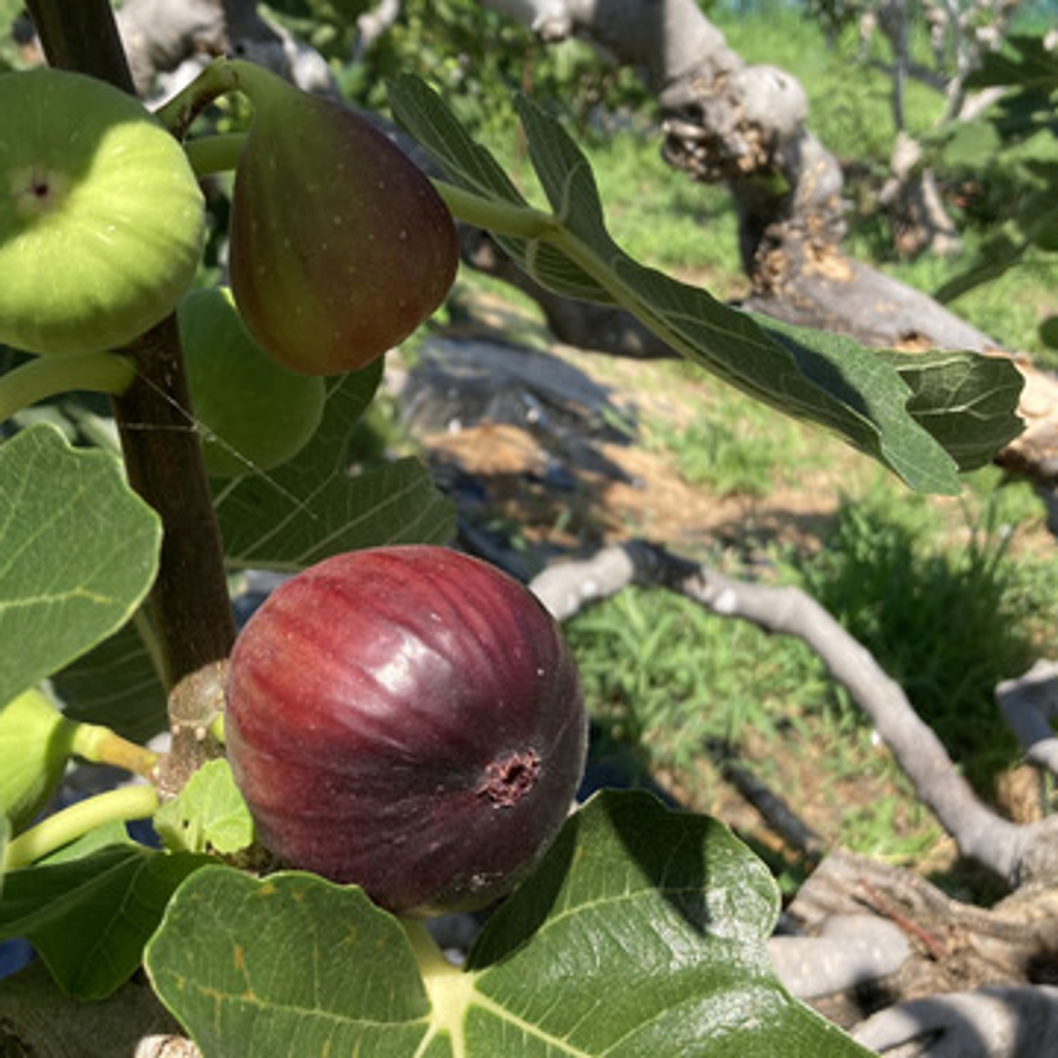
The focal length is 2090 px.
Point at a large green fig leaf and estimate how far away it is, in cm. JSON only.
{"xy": [692, 312], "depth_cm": 33.9}
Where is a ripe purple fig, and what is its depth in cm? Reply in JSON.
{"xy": [407, 727], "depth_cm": 30.1}
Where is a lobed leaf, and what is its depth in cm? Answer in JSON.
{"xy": [330, 495], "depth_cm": 43.3}
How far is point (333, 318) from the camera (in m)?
0.319
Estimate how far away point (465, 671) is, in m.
0.304
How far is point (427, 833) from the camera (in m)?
0.308
